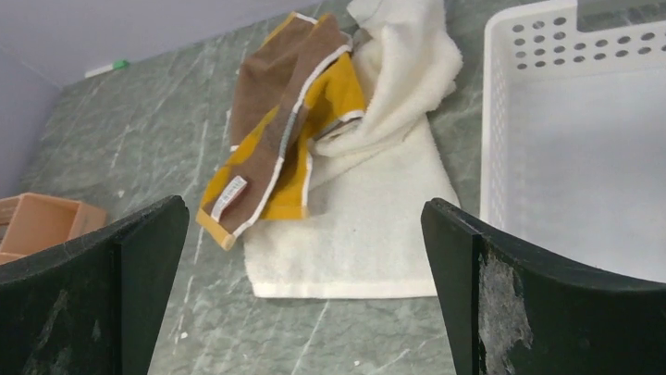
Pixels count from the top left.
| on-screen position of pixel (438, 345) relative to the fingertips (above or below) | below |
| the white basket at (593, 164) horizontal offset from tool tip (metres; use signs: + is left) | -0.226 |
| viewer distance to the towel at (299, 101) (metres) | 0.385 |
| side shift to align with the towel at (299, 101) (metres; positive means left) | 0.014 |
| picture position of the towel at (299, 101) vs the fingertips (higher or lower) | higher |
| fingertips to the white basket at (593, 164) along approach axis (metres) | 0.121 |
